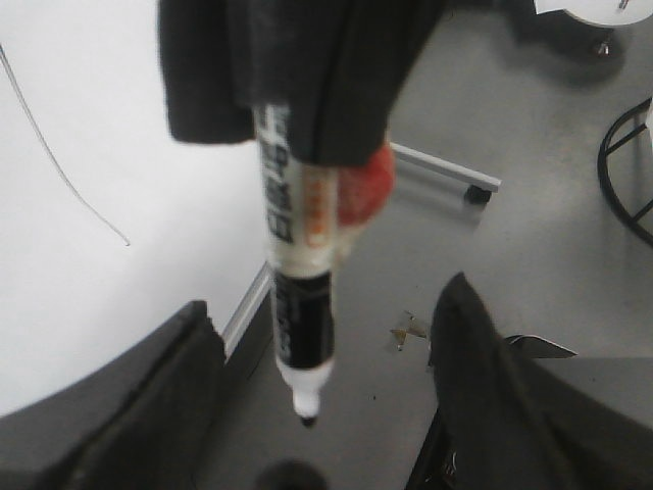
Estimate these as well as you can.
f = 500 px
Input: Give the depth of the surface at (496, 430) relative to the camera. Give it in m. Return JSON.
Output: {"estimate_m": 0.085}
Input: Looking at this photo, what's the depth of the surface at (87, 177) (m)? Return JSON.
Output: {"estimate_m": 0.324}
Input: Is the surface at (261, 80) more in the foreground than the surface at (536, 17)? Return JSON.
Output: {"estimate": true}
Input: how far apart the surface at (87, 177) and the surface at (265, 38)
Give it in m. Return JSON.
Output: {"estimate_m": 0.298}
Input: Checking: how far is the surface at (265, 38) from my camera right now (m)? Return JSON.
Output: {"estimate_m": 0.065}
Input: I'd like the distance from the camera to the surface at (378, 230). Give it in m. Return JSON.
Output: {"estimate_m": 1.262}
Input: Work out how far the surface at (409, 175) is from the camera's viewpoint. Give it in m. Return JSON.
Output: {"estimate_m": 1.336}
